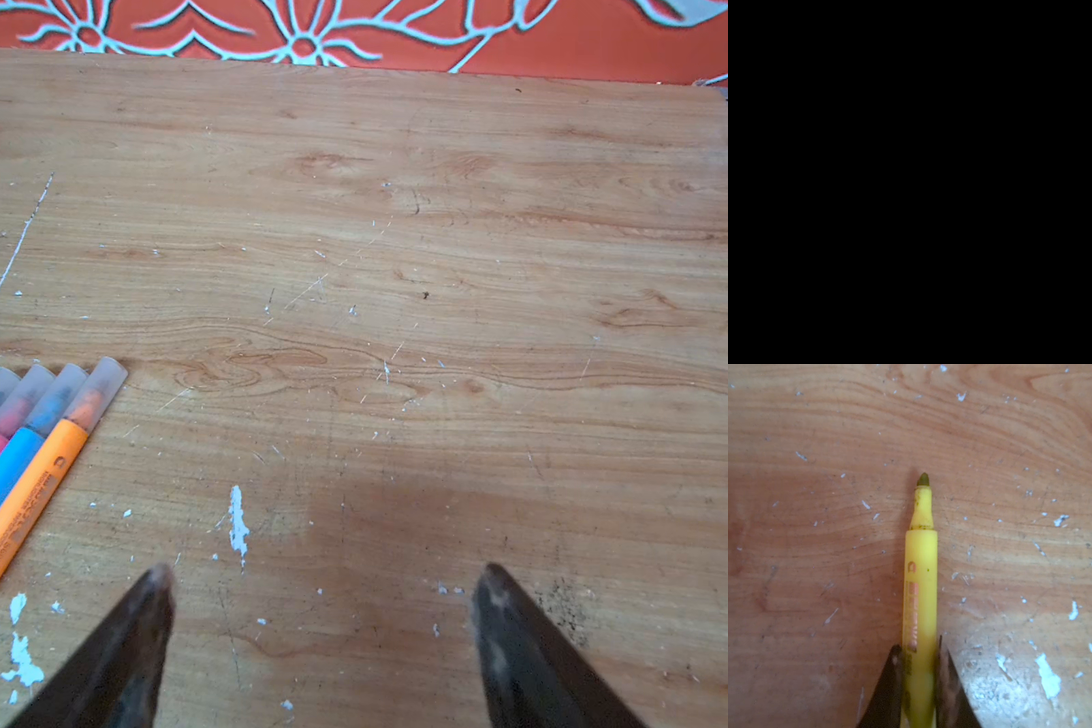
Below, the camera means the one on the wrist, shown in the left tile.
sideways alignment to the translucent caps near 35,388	14.1 cm to the left
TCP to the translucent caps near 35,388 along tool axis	13.2 cm
